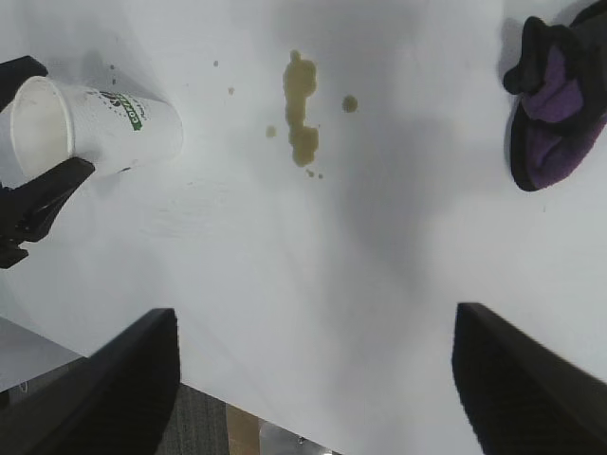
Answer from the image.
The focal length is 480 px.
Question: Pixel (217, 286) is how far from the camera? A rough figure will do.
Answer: about 444 mm

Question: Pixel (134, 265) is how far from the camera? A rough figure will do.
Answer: about 508 mm

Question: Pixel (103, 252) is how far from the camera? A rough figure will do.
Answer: about 535 mm

